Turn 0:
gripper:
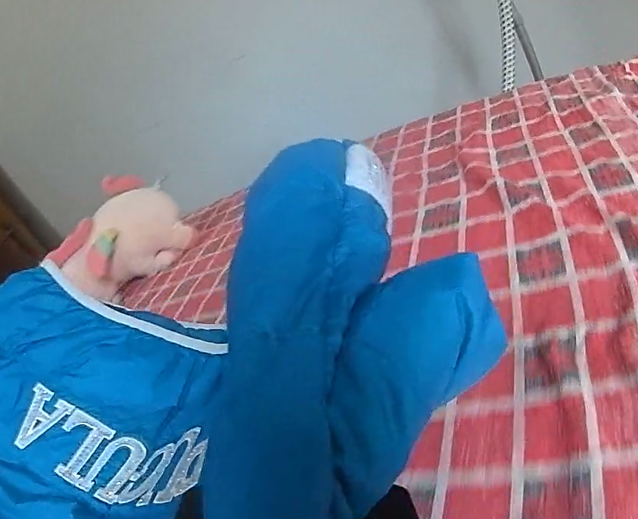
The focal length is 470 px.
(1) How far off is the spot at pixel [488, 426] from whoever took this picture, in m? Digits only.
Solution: 0.273
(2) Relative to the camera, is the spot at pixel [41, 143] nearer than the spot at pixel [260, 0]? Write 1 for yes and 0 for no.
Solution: 0
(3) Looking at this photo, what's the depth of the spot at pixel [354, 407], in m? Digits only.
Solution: 0.096
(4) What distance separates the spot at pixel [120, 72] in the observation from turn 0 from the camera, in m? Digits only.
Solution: 1.298
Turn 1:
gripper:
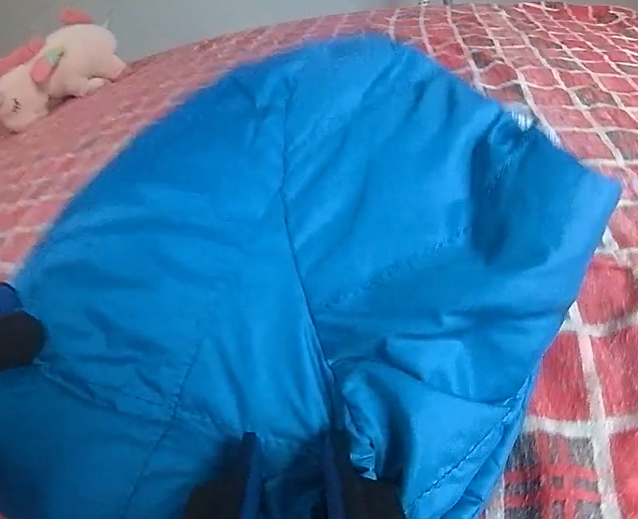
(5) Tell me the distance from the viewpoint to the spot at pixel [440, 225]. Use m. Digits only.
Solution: 0.151
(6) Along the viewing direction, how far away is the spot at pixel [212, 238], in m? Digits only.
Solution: 0.151
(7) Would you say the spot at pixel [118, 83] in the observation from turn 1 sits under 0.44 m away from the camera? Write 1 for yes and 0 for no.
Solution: 0
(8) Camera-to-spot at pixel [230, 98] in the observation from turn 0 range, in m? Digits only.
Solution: 1.291
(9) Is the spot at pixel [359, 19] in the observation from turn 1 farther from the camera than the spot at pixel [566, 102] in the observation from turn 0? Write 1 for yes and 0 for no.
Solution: 1
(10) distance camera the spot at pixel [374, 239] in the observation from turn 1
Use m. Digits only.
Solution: 0.150
